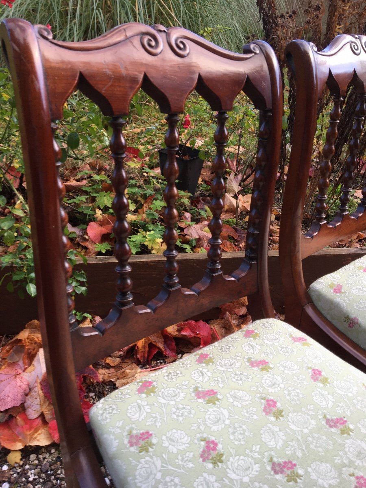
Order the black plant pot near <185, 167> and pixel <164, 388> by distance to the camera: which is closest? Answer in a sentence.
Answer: Comparing how far the black plant pot near <185, 167> and pixel <164, 388> are from the camera, the nearer is pixel <164, 388>.
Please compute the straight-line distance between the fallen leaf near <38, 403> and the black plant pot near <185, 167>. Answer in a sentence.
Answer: distance from the fallen leaf near <38, 403> to the black plant pot near <185, 167> is roughly 27.5 in
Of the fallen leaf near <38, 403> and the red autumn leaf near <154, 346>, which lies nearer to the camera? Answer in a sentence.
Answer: Between the fallen leaf near <38, 403> and the red autumn leaf near <154, 346>, the one that comes first in depth is the fallen leaf.
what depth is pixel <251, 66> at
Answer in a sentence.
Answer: Judging by eye, pixel <251, 66> is 34.8 in from the camera.
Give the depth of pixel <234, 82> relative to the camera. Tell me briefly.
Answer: The distance between the lens and pixel <234, 82> is 34.3 in.
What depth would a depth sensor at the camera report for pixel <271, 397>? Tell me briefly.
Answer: Along the camera's viewing axis, pixel <271, 397> is 33.0 in out.
